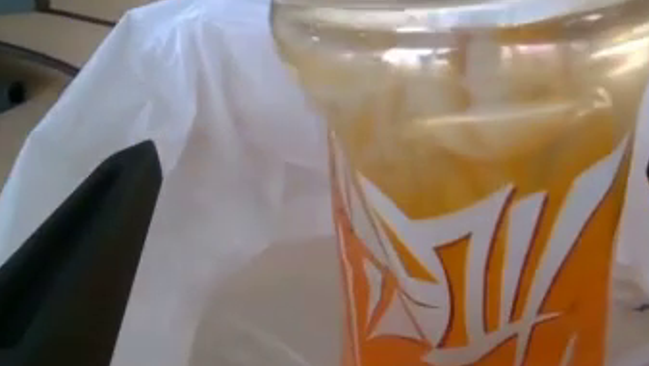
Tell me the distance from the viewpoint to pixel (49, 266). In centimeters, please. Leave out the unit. 9.1
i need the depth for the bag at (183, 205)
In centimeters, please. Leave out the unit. 18.6
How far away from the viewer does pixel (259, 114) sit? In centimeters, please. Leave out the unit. 18.3
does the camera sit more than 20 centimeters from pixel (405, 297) No.
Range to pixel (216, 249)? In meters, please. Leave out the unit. 0.204
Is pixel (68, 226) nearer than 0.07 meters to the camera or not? No.
